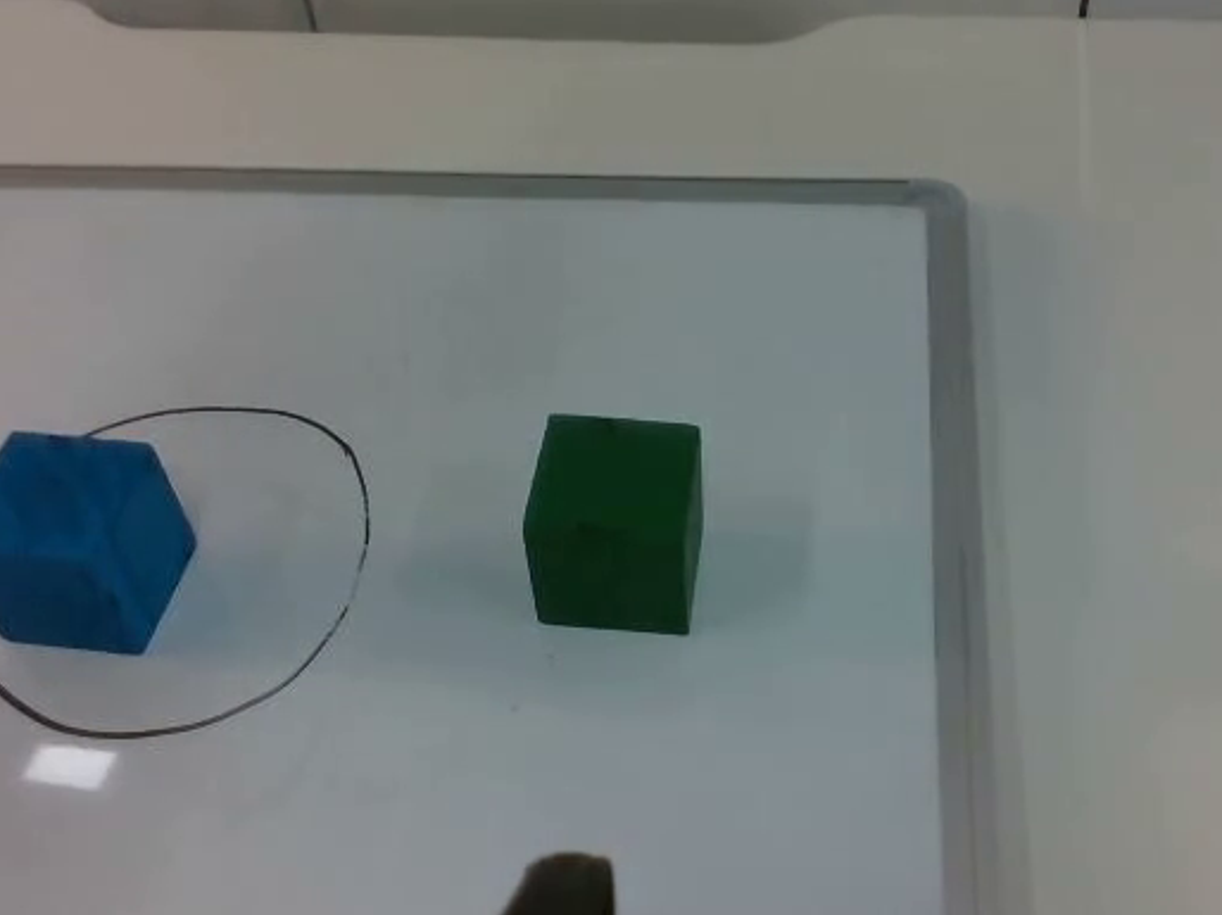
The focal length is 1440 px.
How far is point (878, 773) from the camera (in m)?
0.433
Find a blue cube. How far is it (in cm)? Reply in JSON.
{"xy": [72, 543], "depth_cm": 43.9}
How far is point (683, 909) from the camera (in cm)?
40.8
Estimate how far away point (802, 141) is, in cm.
64.9
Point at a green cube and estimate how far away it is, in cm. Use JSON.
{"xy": [612, 524], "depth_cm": 43.2}
